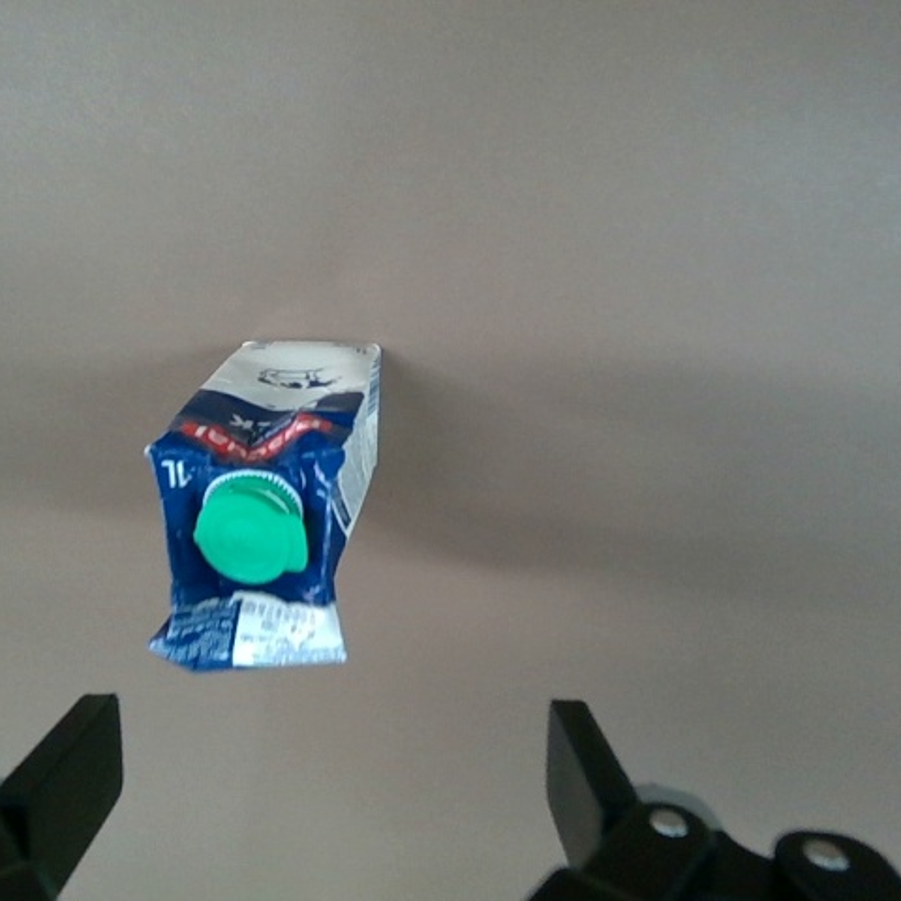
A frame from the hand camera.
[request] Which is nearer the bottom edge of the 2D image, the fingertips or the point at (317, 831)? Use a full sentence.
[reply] The point at (317, 831) is closer to the bottom edge than the fingertips.
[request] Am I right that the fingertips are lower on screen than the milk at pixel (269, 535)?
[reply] Yes.
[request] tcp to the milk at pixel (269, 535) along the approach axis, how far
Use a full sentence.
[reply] Ignoring sideways offset, the milk at pixel (269, 535) is ahead of the fingertips along the tool axis by 57 millimeters.
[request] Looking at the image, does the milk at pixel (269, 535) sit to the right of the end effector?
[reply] No.
